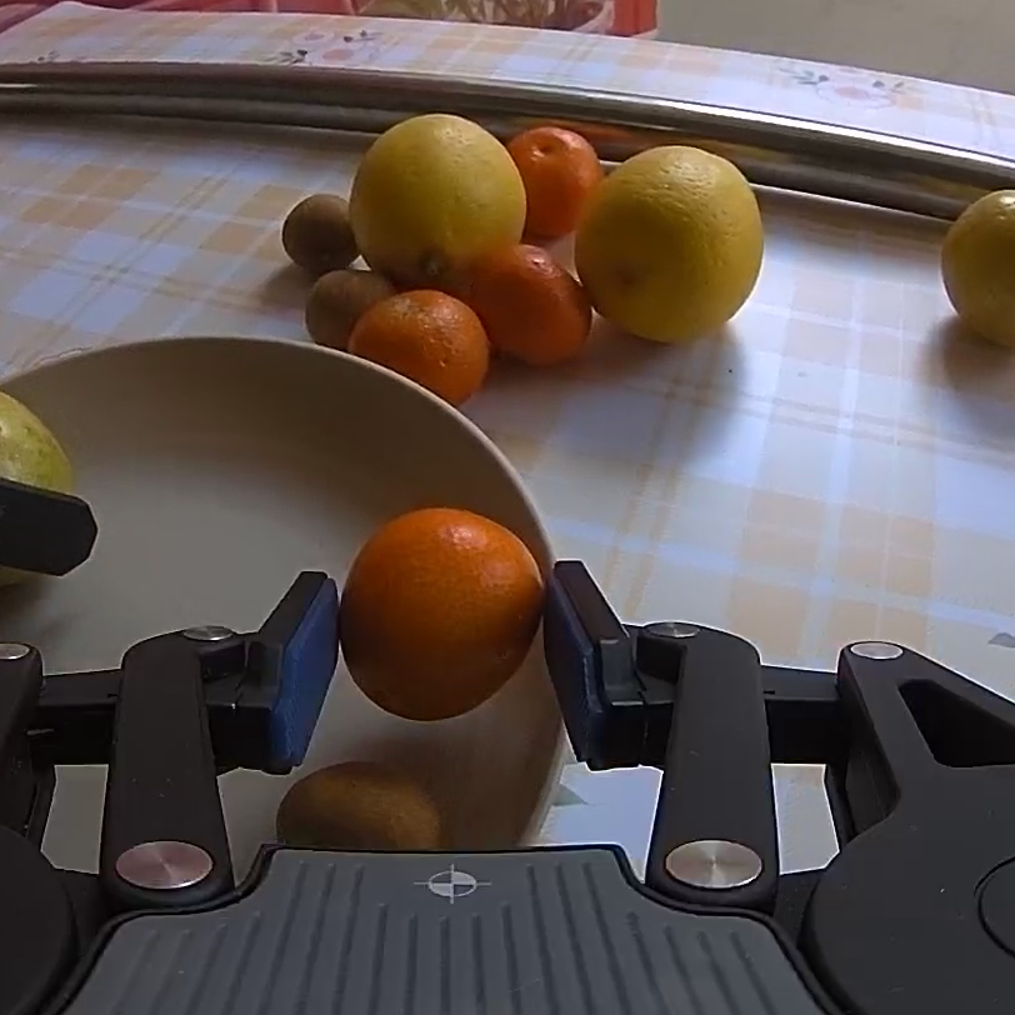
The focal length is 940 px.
A graduated filter darkens the photo progressively toward its top edge. Which of the orange near [438, 619] or the kiwi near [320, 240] gets darkened more? Answer in JSON. -> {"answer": "the kiwi"}
To swap the places of the tangerine near [529, 303] and the kiwi, which way in the image must the kiwi move, left or right? Answer in JSON. -> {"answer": "right"}
To get the tangerine near [529, 303] sliding toward the kiwi, which side of it do I hit, left or right, camera view? Answer in JSON. -> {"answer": "right"}
